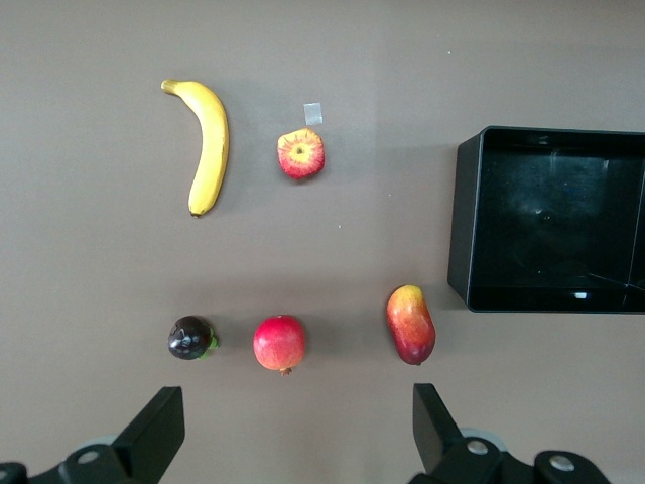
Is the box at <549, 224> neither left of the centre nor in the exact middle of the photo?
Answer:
yes
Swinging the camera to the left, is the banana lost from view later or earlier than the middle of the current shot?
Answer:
later
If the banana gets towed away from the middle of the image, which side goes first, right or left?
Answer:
left
